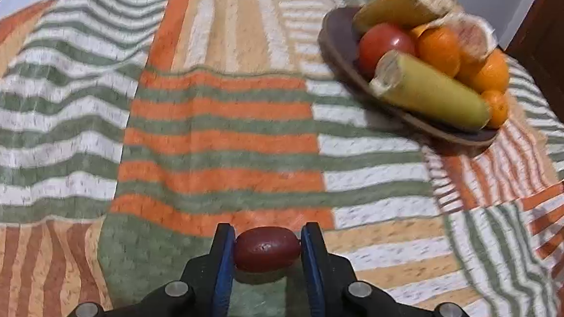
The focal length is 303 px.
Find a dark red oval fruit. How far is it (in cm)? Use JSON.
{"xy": [266, 256], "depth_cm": 11.3}
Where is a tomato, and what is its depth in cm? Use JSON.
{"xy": [385, 42], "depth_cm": 19.8}
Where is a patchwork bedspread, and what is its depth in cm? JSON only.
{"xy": [220, 114], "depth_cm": 18.2}
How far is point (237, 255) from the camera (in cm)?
11.4
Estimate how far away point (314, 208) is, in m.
0.158
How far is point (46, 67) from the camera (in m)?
0.161
